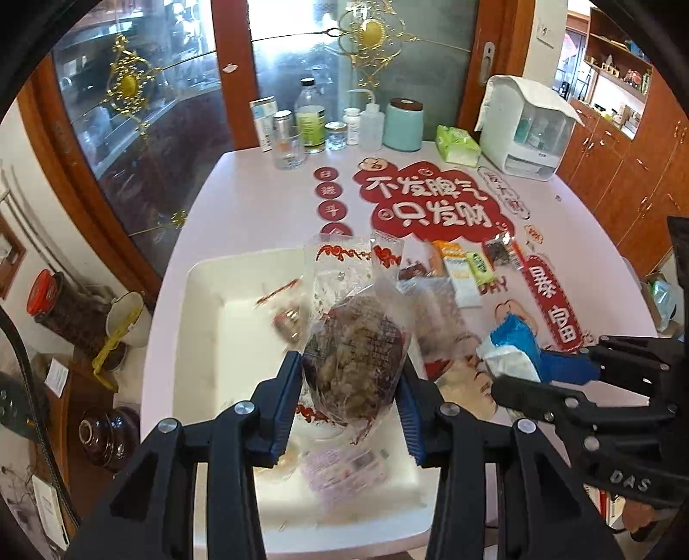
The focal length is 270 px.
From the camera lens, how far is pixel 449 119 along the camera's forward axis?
66.2 cm

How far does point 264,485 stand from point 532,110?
36.20 inches

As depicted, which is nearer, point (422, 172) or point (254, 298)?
point (254, 298)

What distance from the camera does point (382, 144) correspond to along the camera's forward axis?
25.49 inches

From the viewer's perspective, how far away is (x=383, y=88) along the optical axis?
1.872ft

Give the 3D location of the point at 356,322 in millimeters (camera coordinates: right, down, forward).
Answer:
(5, 11, 100)

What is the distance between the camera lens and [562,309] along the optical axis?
1.189 ft

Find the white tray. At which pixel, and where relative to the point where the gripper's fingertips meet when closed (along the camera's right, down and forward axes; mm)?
(206,301), offset (-181, -22, 190)

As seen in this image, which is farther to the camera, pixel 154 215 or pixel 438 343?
pixel 154 215

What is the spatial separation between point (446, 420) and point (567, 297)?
1.662ft

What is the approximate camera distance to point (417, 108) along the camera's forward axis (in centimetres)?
53.2

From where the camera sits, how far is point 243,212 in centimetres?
47.8

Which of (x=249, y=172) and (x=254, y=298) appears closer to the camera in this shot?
(x=254, y=298)

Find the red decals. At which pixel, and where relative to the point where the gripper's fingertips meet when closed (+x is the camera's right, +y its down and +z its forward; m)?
(430,202), offset (0.181, -0.220, 0.372)

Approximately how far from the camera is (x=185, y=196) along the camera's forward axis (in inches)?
31.10

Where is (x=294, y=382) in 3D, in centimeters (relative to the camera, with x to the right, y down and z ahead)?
(-1.9, 3.5, 9.7)

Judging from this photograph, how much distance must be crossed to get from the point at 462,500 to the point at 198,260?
1.555ft

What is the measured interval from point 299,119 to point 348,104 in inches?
6.88

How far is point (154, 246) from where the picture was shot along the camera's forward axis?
3.099 feet
